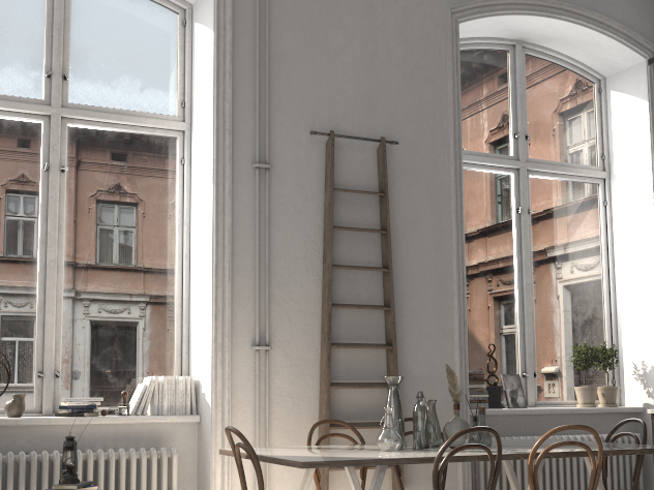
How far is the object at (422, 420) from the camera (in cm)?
490.3
